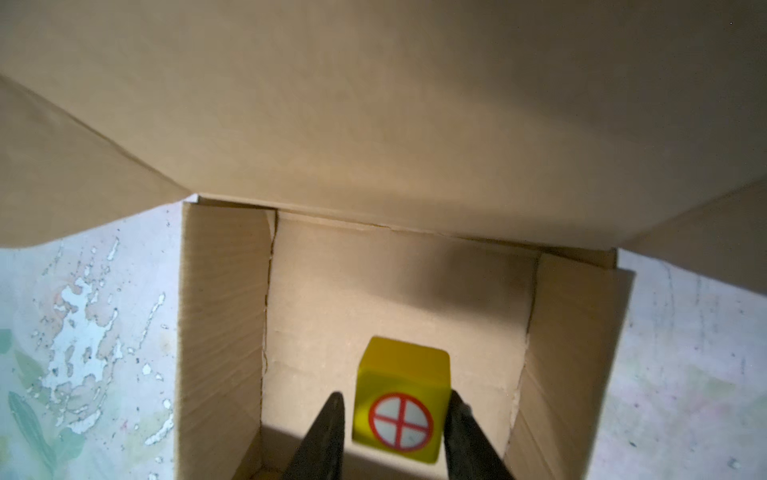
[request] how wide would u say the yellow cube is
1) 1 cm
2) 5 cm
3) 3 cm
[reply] 3
